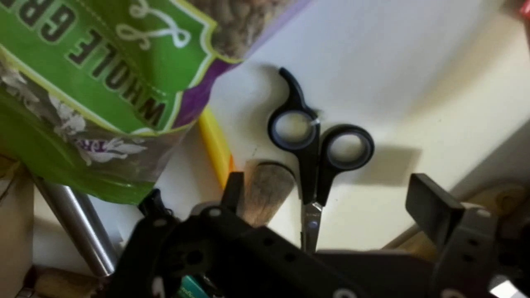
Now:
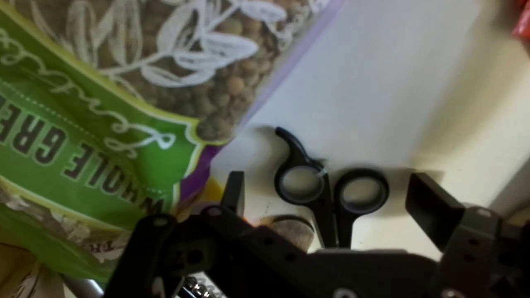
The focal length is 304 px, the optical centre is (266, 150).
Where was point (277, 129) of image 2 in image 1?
[281, 69]
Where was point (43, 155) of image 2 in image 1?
[49, 33]
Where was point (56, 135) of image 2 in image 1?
[66, 14]
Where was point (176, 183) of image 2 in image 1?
[179, 93]
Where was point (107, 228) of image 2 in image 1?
[102, 125]
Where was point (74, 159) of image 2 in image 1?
[81, 44]
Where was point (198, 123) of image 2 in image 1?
[216, 27]
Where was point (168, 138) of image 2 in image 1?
[183, 36]
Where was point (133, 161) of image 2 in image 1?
[144, 53]
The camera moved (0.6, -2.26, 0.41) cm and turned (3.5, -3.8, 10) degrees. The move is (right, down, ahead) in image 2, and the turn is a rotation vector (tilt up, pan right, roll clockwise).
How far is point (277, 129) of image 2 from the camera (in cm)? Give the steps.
Same point in image 1: (281, 69)
Lens distortion: small
Without the rotation = (281, 69) rotated by (-3.5, 3.8, -10) degrees = (288, 85)
Parallax in y = 85 - 129 = -44 px
Pixels from centre = 85 - 150 = -65 px
Depth = (focal length × move down - pixels from centre × move ahead) / parallax = (304 × (-2.26) - (-65) × 0.41) / (-44) = (-687.04 - (-26.65)) / (-44) = -660.39 / (-44) = 15.0 cm
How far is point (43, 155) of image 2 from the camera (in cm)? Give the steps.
Same point in image 1: (49, 33)
Lens distortion: small
Without the rotation = (49, 33) rotated by (-3.5, 3.8, -10) degrees = (67, 93)
Parallax in y = 93 - 155 = -62 px
Pixels from centre = 93 - 150 = -57 px
Depth = (focal length × move down - pixels from centre × move ahead) / parallax = (304 × (-2.26) - (-57) × 0.41) / (-62) = (-687.04 - (-23.37)) / (-62) = -663.67 / (-62) = 10.7 cm
